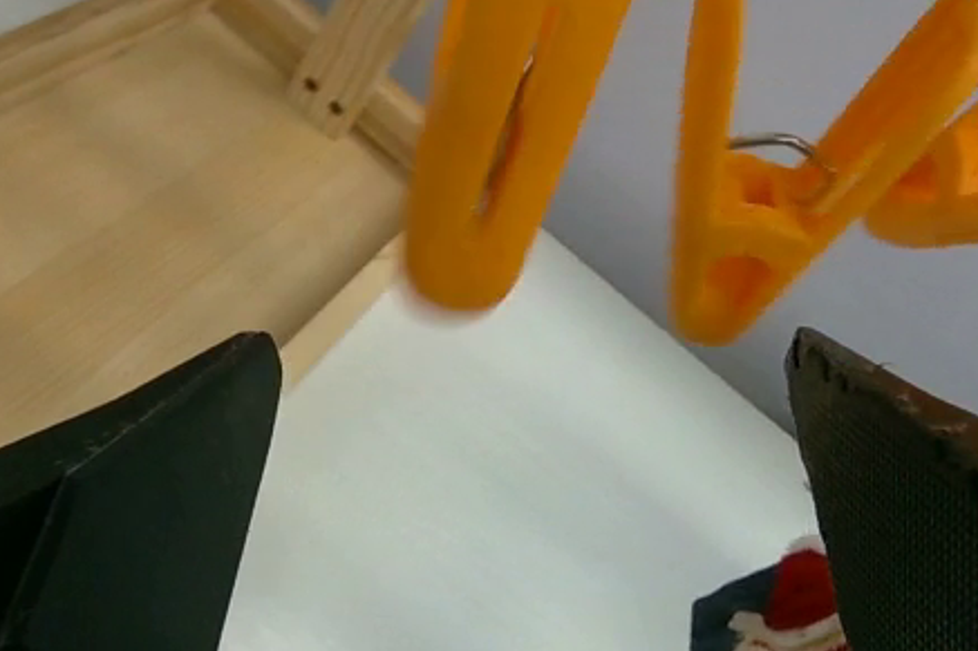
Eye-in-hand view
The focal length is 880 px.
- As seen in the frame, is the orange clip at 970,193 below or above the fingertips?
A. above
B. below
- A.
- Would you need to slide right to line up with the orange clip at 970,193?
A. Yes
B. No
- A.
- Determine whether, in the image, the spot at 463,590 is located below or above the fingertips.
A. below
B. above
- A.
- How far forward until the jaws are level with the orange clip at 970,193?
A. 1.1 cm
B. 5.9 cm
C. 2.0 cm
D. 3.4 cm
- D.
